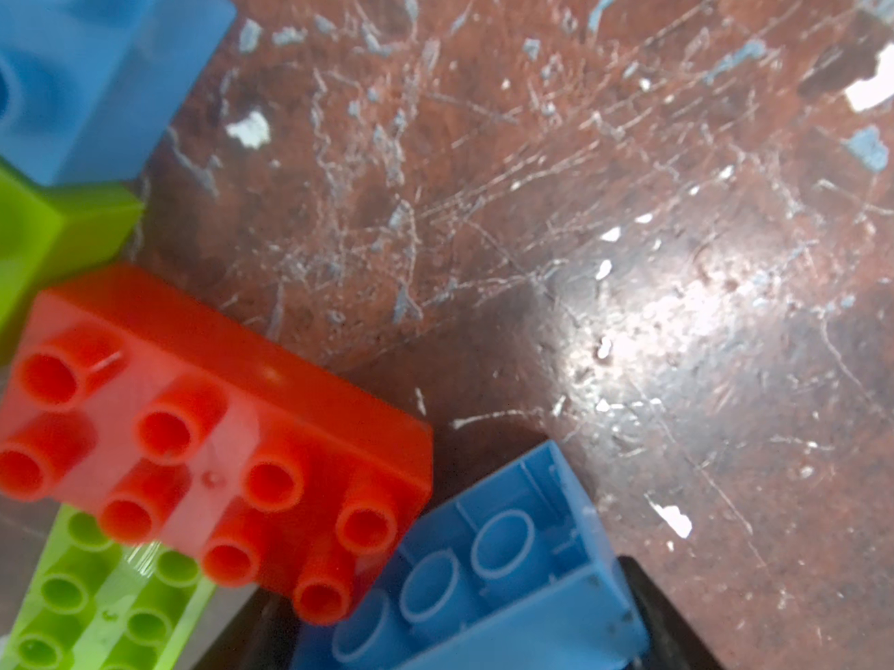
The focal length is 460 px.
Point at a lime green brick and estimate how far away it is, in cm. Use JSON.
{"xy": [113, 603], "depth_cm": 9.1}
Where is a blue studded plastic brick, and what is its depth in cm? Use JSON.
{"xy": [45, 24], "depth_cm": 5.3}
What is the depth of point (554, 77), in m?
0.076
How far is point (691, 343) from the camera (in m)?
0.092
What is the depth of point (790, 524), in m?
0.107
